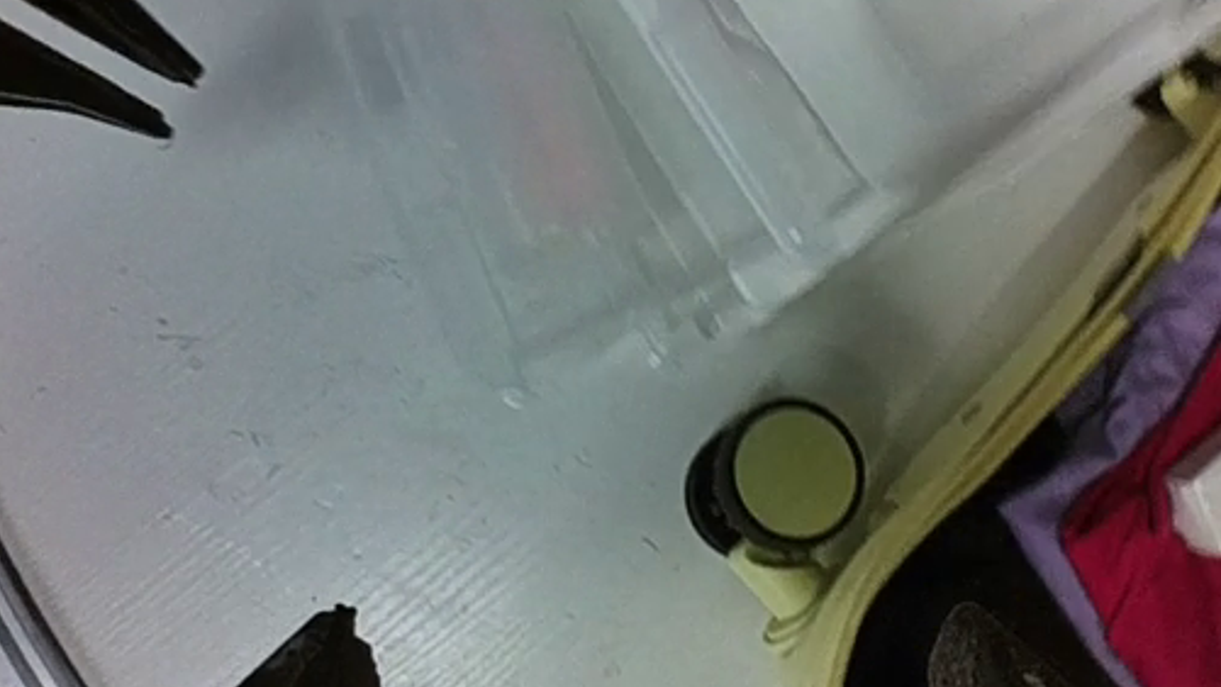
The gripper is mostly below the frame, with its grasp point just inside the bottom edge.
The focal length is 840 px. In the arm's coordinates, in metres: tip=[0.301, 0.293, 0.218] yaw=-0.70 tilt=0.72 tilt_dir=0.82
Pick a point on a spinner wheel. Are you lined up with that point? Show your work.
Spinner wheel: at (776, 476)
Going straight down, the gripper lands at: (622, 521)
Error right in the picture ≈ 0.052 m
Error up in the picture ≈ 0.018 m
Picture right, in the arm's axes = (cos(yaw), sin(yaw)) = (cos(-0.70), sin(-0.70)) = (0.765, -0.644)
Picture up, in the arm's axes = (-sin(yaw), cos(yaw)) = (0.644, 0.765)
Move = error right × picture right + error up × picture up = 0.052 × (0.765, -0.644) + 0.018 × (0.644, 0.765) = (0.051, -0.020) m
Goal = tip + move = (0.301, 0.293) + (0.051, -0.020) = (0.352, 0.273) m
Distance to move = √(0.051² + (-0.020)²) = 0.055 m
Lined up (within 0.02 m)? 0.055 ≥ 0.02, so no
